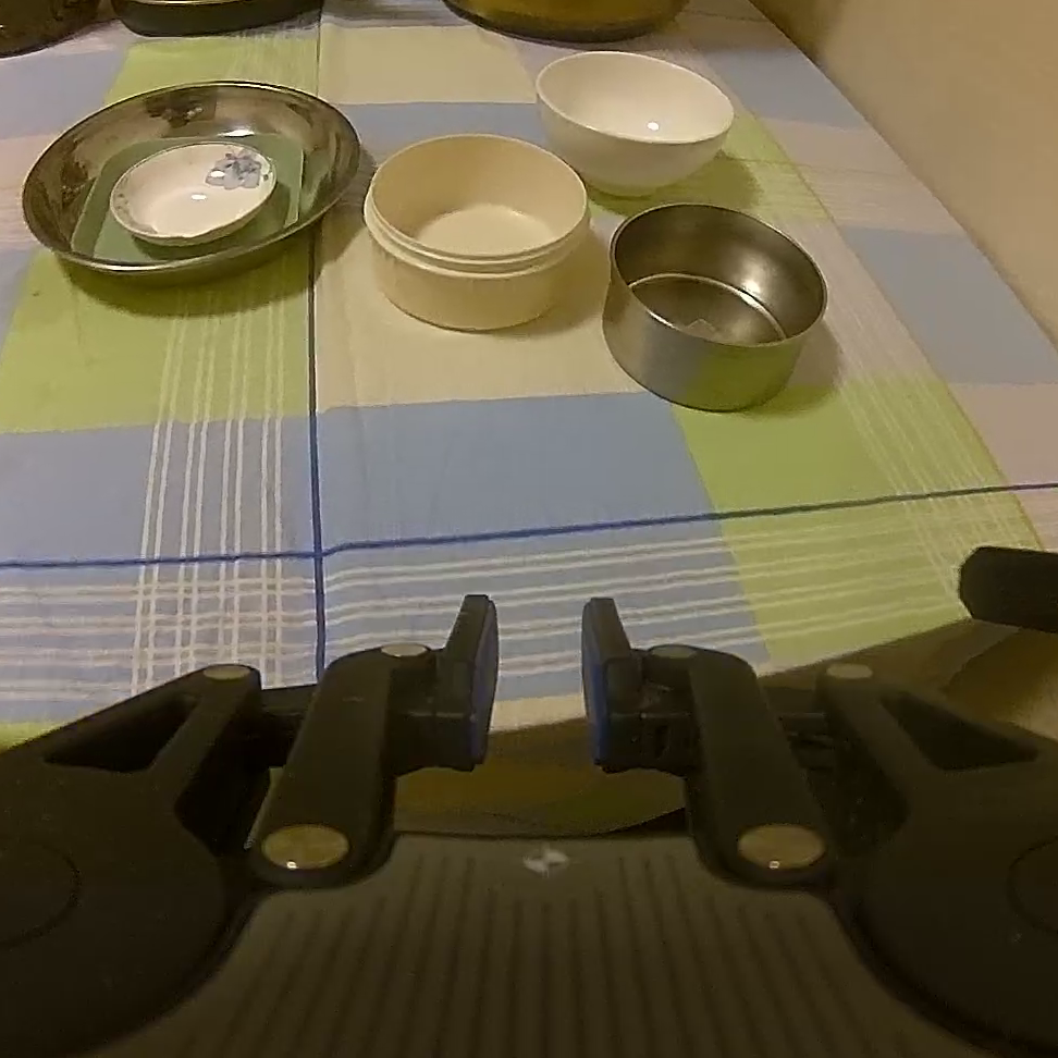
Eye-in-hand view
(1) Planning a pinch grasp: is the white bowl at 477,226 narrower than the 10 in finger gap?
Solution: Yes
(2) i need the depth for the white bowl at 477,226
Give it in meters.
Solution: 0.475 m
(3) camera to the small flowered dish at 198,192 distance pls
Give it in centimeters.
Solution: 47.2 cm
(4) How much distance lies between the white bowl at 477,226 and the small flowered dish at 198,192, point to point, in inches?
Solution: 7.2 in
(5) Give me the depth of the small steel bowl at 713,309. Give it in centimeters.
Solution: 44.7 cm
